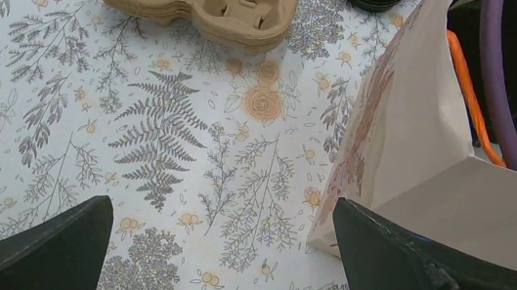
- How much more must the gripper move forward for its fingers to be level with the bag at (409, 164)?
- To be level with the bag at (409, 164), the gripper must still advance 26 millimetres.
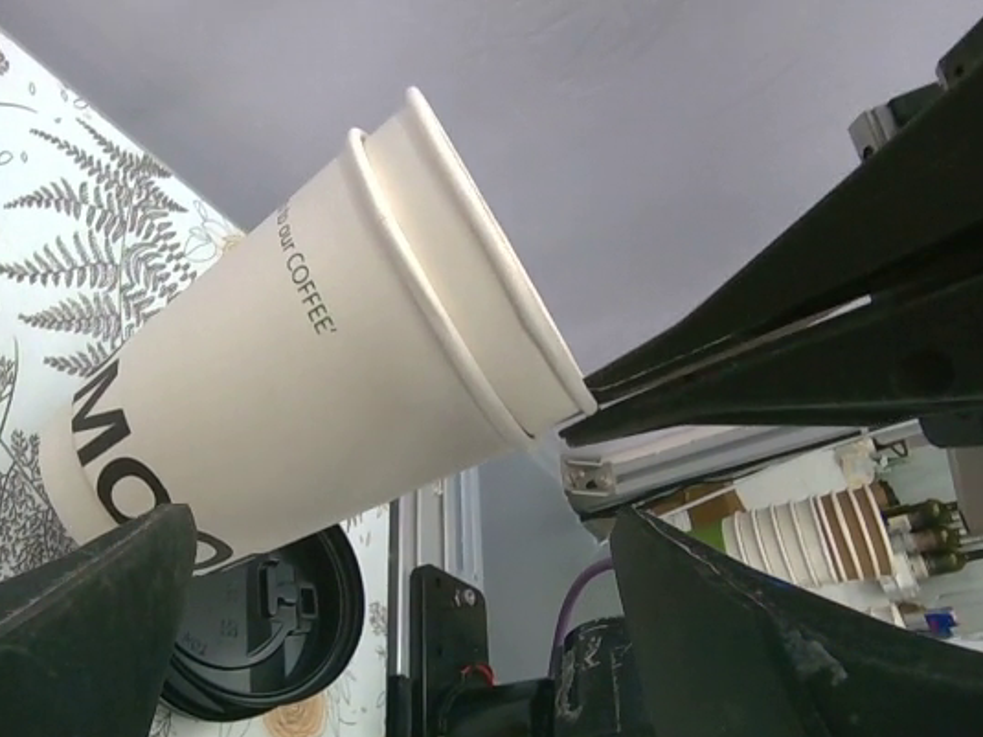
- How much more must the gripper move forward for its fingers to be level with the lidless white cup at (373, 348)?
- To be level with the lidless white cup at (373, 348), the gripper must still advance 25 millimetres.
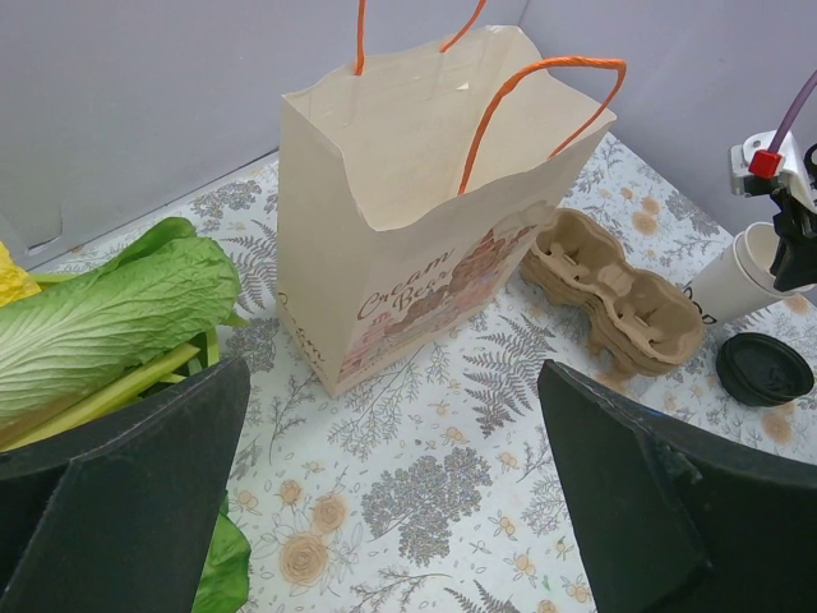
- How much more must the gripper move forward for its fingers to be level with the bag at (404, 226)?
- To be level with the bag, the gripper must still advance 124 millimetres.
